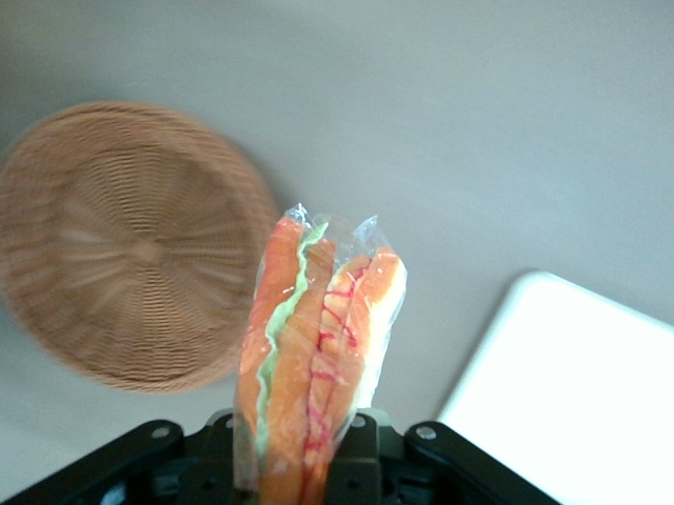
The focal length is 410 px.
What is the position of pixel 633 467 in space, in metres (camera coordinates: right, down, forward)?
(0.363, 0.260, 0.504)

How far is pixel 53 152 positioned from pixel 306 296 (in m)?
0.40

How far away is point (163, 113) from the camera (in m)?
0.37

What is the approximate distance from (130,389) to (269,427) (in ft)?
1.32

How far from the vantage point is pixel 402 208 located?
0.43 m

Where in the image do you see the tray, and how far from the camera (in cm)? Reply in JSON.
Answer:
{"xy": [569, 390], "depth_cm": 48.1}

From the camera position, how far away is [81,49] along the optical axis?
15.73 inches

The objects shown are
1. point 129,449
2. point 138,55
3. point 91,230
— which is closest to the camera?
point 129,449

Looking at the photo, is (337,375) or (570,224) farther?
(570,224)

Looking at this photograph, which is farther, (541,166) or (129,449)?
(541,166)

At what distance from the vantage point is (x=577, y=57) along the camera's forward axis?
0.40 m

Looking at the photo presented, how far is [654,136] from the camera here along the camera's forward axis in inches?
16.22

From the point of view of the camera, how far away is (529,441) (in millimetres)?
496

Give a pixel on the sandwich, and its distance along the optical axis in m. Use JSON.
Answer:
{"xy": [316, 357], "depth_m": 0.107}

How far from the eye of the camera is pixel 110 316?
453 mm

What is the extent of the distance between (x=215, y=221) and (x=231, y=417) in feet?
1.10

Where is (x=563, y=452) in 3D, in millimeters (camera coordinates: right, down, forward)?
(276, 241, 500)

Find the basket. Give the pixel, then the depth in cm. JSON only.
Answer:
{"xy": [133, 242], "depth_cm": 43.5}

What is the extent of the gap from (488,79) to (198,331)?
40.0cm

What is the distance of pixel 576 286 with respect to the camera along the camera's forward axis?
450 millimetres
